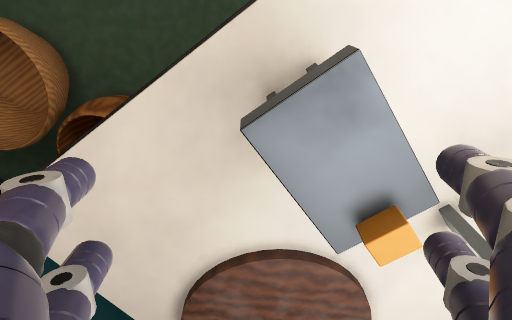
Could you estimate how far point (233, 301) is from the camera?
661mm

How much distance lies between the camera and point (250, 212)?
1.961ft

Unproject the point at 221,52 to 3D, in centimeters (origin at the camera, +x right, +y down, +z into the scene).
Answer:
(-5.2, -16.1, 46.3)

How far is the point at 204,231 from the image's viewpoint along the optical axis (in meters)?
0.616

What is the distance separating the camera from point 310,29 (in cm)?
45.1

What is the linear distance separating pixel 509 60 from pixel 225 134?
46.0 centimetres

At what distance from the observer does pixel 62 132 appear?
4.048 feet

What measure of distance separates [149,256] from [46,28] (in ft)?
3.897

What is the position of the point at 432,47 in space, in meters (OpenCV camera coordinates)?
(0.267, -0.170, 0.466)

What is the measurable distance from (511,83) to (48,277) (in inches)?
25.32

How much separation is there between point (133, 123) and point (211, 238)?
0.272 metres

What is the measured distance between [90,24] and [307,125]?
4.414 ft

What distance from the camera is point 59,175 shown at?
0.510ft

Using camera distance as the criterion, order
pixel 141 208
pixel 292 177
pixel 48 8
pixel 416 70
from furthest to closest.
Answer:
pixel 48 8 → pixel 141 208 → pixel 416 70 → pixel 292 177

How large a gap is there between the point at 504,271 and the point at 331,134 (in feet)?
0.742

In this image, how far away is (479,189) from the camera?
13.3 centimetres

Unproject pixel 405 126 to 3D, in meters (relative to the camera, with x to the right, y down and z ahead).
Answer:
(0.254, -0.057, 0.523)

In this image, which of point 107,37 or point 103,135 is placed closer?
point 103,135

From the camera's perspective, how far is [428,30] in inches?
17.93

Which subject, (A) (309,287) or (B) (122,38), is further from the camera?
(B) (122,38)

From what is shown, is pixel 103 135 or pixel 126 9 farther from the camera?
pixel 126 9

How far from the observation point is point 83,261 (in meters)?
0.186

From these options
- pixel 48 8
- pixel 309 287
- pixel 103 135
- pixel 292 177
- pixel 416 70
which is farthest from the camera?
pixel 48 8
